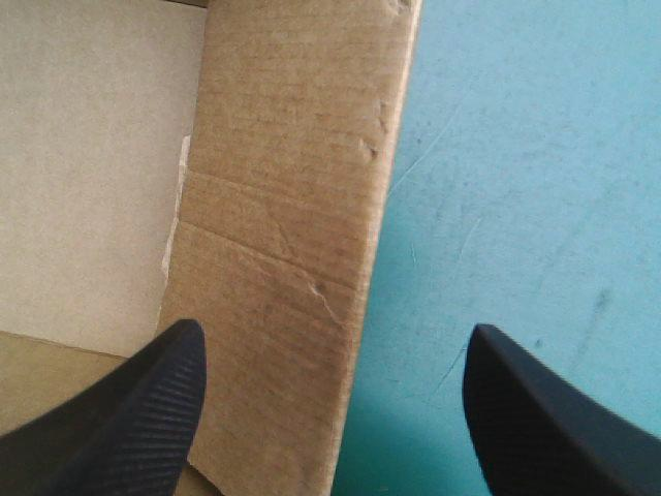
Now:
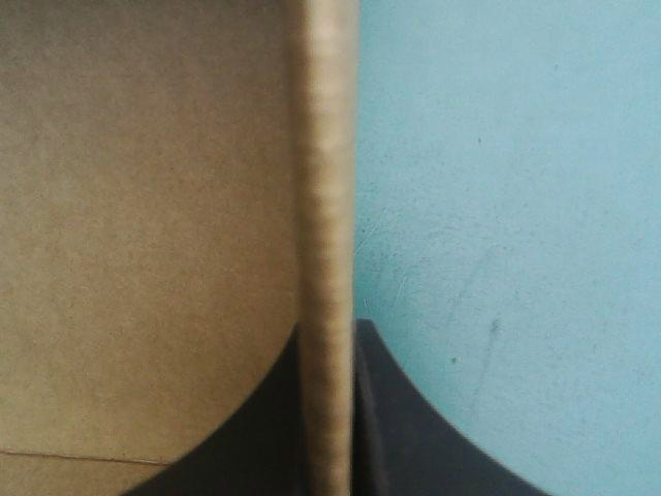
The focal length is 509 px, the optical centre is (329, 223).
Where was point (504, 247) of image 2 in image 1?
[636, 181]
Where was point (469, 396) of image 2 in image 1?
hidden
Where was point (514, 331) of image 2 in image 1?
[630, 306]
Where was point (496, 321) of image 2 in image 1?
[606, 292]
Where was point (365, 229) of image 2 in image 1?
[422, 140]
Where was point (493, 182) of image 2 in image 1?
[634, 73]
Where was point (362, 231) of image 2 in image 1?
[417, 143]
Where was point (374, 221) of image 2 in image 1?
[437, 127]
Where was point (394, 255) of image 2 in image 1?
[464, 184]
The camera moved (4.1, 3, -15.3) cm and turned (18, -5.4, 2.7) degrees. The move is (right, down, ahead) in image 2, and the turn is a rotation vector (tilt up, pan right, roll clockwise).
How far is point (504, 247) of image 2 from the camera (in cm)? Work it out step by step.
Match in image 1: (636, 181)
Lens distortion: small
With the camera's turn undone = (636, 181) rotated by (-18, 5.4, -2.7) degrees = (714, 329)
Disparity in x = 714 − 504 = 210 px
Pixels from centre = 714 − 329 = 385 px
Depth = (focal length × move right − pixels from centre × move ahead) / disparity = (509 × 4.1 − 385 × (-15.3)) / 210 = (2086.9 − (-5890.5)) / 210 = 7977.4 / 210 = 38.0 cm
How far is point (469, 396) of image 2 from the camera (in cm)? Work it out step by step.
Match in image 1: hidden, so can't triangulate
Estimated depth ≈ 36.0 cm
